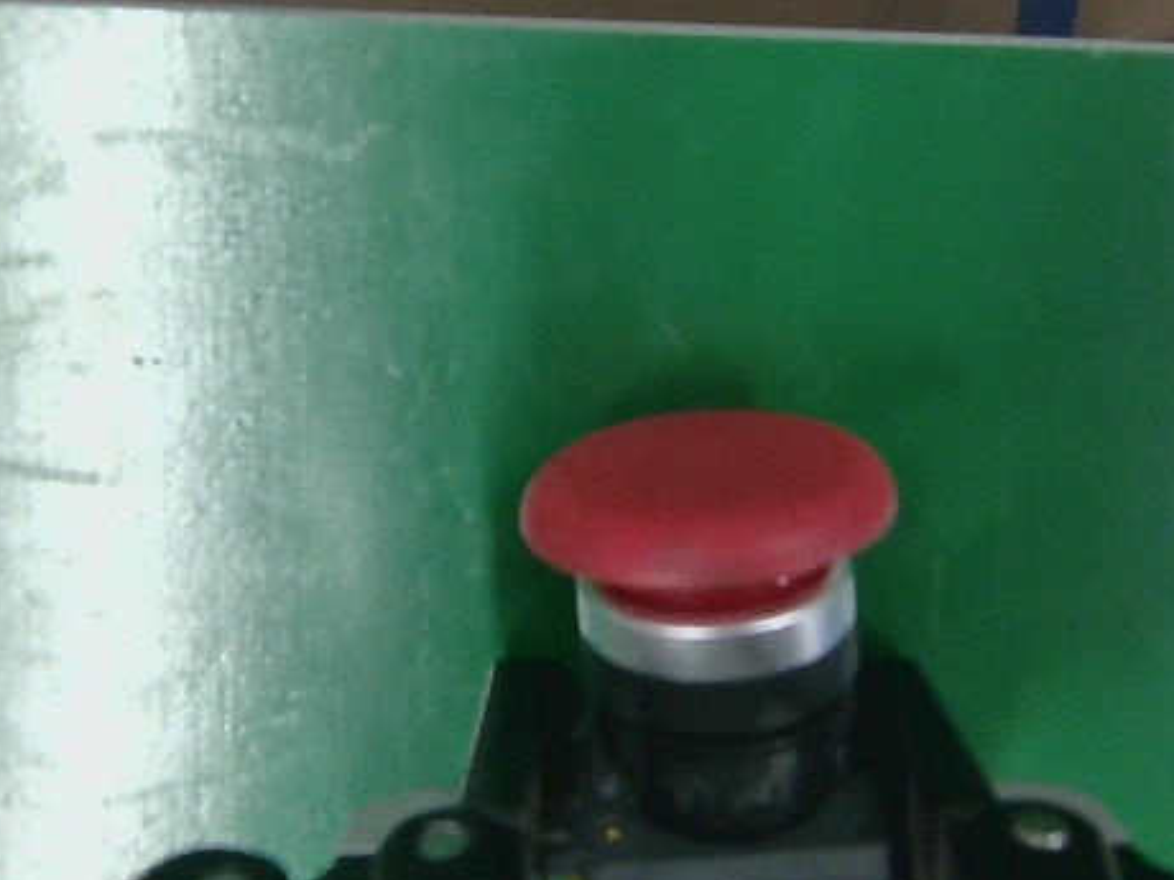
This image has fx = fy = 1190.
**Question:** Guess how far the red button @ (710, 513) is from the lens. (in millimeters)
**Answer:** about 127 mm

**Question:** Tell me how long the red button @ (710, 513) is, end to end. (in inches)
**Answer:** about 1.6 in

